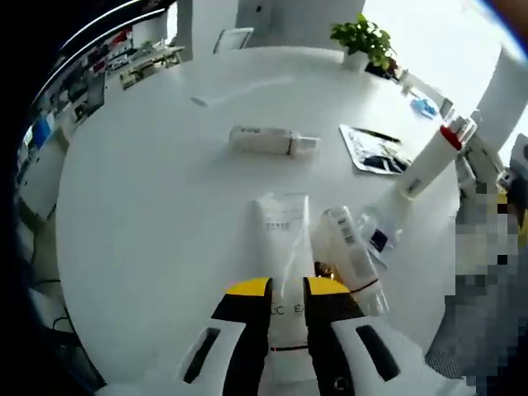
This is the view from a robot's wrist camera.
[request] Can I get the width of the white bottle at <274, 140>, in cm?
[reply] 3 cm.
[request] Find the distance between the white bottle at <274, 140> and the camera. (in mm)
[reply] 214 mm.
